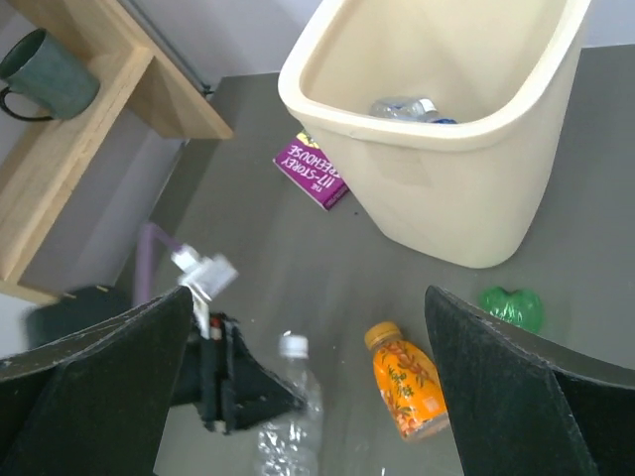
### If the camera pans left, will the green bottle at column 519, row 307 drift toward the middle of the frame?
A) no
B) yes
A)

### If the image were rotated a full 360 degrees, which side would the green bottle at column 519, row 307 be on, right or left?
A) left
B) right
B)

### If a marble started at the cream plastic bin at column 454, row 192 and rolled straight toward the left edge of the photo, would it cross the photo's centre line?
A) no
B) yes
B)

